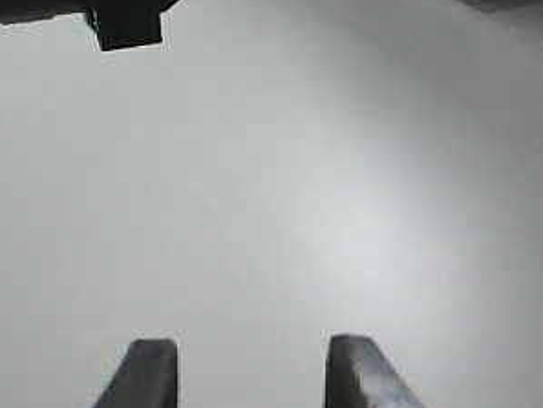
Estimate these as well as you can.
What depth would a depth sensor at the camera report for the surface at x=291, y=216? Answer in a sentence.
The depth at the surface at x=291, y=216 is 1.96 meters.

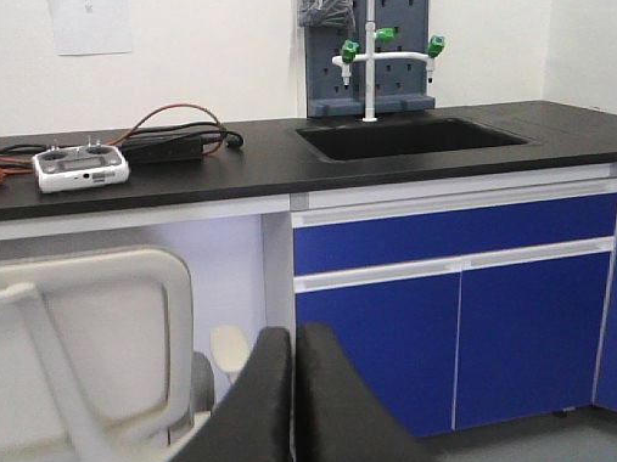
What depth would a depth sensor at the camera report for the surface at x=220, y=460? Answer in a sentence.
The depth at the surface at x=220, y=460 is 0.07 meters.

